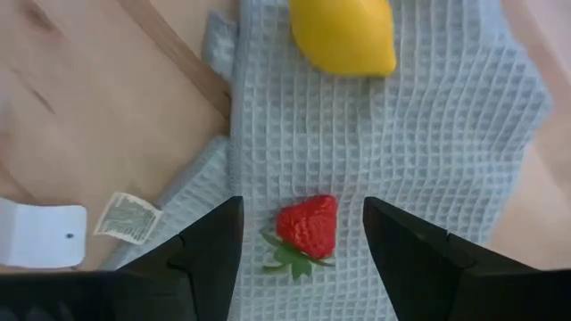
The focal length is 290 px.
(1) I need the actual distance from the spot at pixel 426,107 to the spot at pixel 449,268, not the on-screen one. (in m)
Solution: 0.136
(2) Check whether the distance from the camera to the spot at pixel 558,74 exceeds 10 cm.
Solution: yes
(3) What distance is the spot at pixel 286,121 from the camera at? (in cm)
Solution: 17.2
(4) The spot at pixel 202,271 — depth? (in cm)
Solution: 6.6
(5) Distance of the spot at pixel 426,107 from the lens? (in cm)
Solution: 17.5
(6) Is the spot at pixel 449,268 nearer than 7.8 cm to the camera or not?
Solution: yes
